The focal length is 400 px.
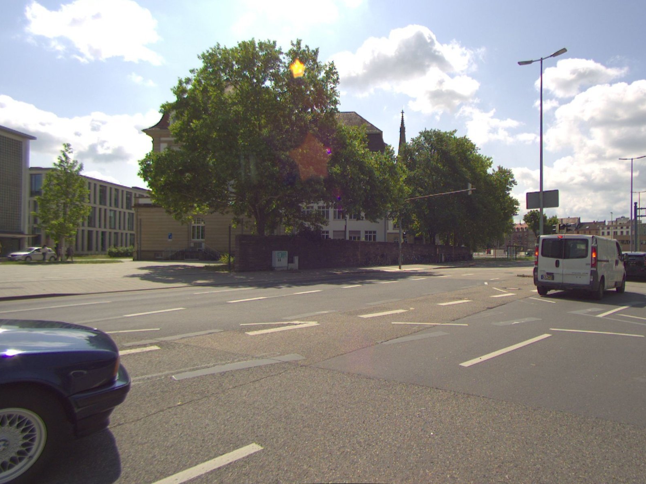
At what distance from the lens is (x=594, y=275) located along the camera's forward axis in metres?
11.8

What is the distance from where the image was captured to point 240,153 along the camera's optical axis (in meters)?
24.3

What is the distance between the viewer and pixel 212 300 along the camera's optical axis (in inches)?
442

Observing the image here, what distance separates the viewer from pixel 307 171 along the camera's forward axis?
2320 centimetres

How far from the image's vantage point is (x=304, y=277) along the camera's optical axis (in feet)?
69.4

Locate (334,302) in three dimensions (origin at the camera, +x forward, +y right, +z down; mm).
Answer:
(10246, 294, 1506)

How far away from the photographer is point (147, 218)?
4586 cm

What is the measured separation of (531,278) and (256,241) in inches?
731

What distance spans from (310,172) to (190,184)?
9250mm

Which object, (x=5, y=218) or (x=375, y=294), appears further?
(x=5, y=218)

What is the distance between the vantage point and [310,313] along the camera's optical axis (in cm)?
860

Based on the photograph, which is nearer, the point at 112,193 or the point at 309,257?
the point at 309,257

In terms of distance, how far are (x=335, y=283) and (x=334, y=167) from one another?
401 inches

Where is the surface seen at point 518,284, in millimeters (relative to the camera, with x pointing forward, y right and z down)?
(15189, 7715, 1629)

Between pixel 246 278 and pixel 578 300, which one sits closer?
pixel 578 300

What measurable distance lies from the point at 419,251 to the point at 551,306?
126 feet

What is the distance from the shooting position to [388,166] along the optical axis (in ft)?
94.6

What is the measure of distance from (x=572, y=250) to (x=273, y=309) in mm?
11150

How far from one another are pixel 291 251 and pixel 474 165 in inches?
1440

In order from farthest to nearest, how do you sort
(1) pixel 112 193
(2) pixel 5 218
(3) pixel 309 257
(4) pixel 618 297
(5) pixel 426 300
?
(1) pixel 112 193, (2) pixel 5 218, (3) pixel 309 257, (4) pixel 618 297, (5) pixel 426 300

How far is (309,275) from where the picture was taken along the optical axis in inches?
913

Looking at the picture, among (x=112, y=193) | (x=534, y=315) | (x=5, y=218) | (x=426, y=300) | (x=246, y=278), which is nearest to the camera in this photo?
(x=534, y=315)

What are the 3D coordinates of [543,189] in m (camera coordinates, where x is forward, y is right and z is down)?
(22.26, 12.78, -2.94)
